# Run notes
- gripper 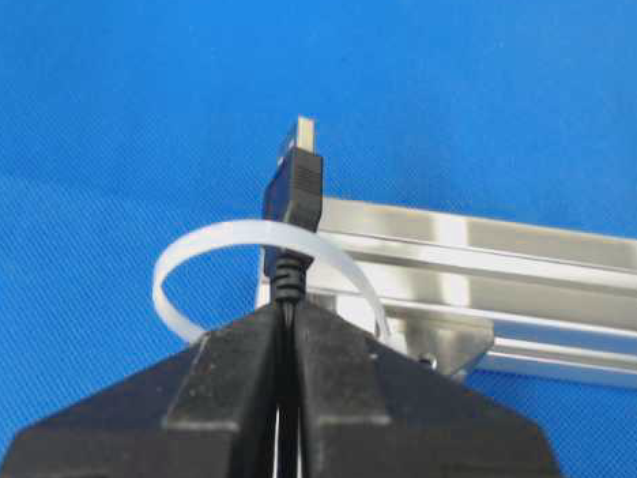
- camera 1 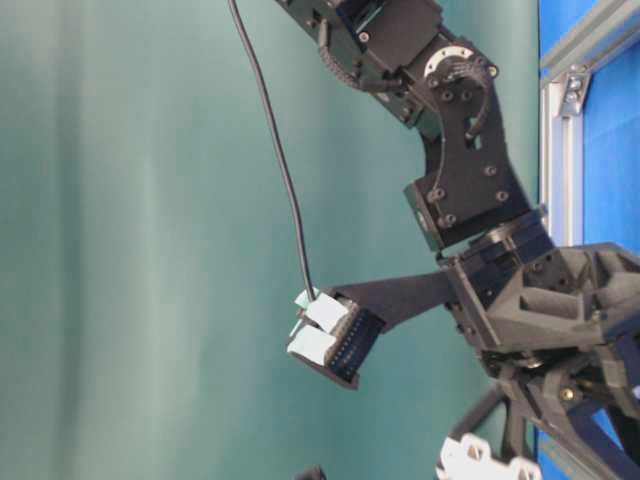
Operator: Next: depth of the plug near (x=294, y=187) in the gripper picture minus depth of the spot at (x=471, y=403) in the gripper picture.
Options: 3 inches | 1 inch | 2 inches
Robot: 3 inches
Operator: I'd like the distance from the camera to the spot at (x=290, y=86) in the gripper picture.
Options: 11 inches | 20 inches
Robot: 11 inches
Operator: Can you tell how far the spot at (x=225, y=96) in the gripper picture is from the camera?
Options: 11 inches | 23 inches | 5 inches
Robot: 11 inches
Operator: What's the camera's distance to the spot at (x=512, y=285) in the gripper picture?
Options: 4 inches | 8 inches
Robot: 8 inches
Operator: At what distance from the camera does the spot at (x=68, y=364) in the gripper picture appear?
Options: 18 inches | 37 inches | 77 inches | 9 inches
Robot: 9 inches
